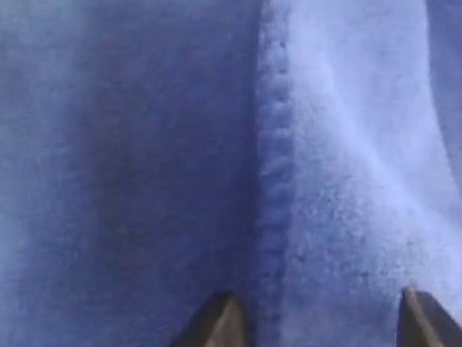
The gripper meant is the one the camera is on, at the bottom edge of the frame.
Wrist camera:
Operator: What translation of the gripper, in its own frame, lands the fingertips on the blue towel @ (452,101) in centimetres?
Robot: 4.1cm right; 2.6cm up; 8.3cm forward.
